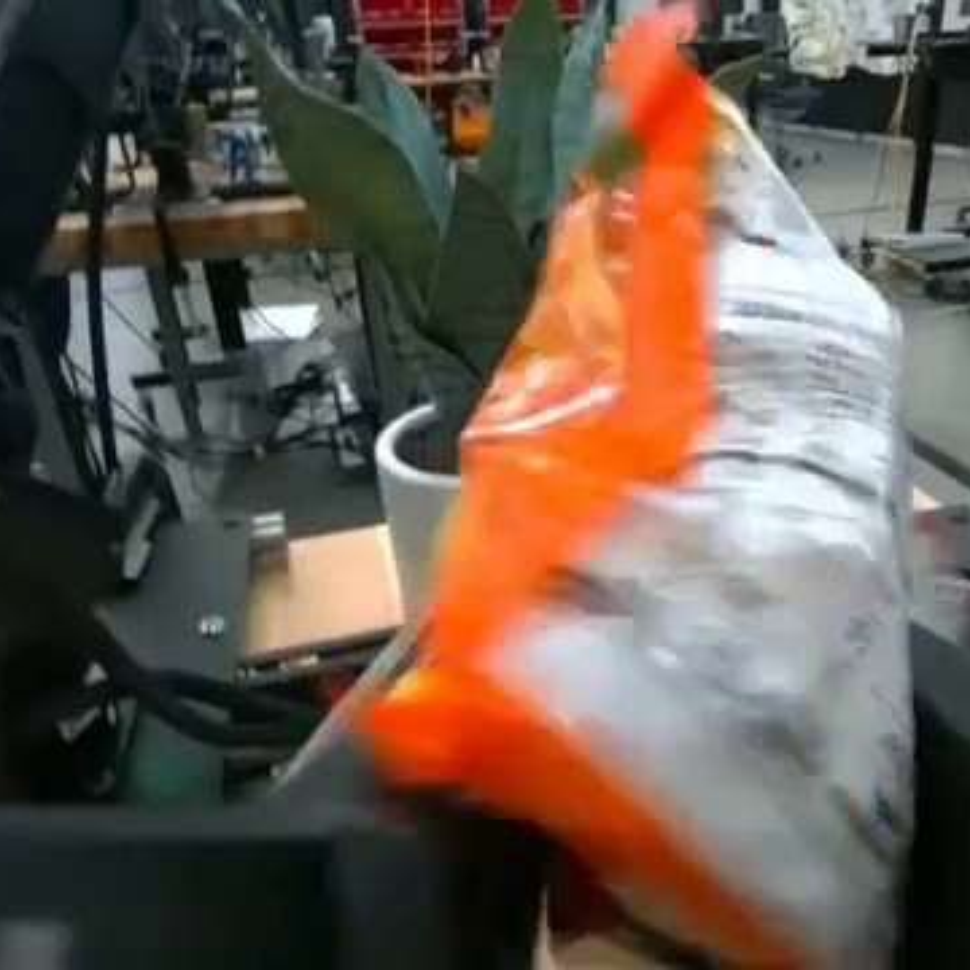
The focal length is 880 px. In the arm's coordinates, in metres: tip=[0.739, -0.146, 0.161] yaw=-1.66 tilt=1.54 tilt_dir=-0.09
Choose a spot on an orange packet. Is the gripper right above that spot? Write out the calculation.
Orange packet: at (672, 513)
Going straight down, the gripper lands at: (675, 636)
Gap right in the image ≈ -0.002 m
Gap up in the image ≈ -0.029 m, after correcting for the viewing angle (in raw pixels, the point is above the landing spot)
Image right, in the arm's axes = (cos(yaw), sin(yaw)) = (cos(-1.66), sin(-1.66)) = (-0.089, -0.996)
Image up, in the arm's axes = (-sin(yaw), cos(yaw)) = (0.996, -0.089)
Move = gap right × image right + gap up × image up = -0.002 × (-0.089, -0.996) + (-0.029) × (0.996, -0.089) = (-0.029, 0.005) m
Target = tip + move = (0.739, -0.146) + (-0.029, 0.005) = (0.710, -0.141) m
Length of the move = √((-0.029)² + 0.005²) = 0.029 m
Lined up (within 0.02 m)? 0.029 ≥ 0.02, so no
